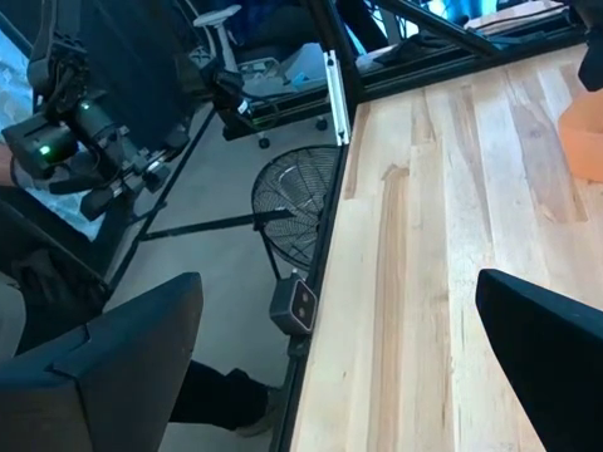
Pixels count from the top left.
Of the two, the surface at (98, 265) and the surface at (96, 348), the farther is the surface at (98, 265).
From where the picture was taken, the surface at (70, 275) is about 2.0 m away.
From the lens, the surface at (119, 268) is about 2.3 m away.
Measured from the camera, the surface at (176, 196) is 2.6 m away.
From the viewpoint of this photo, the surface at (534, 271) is 0.4 m away.
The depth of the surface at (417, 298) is 0.4 m.
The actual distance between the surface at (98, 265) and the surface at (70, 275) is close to 0.3 m.
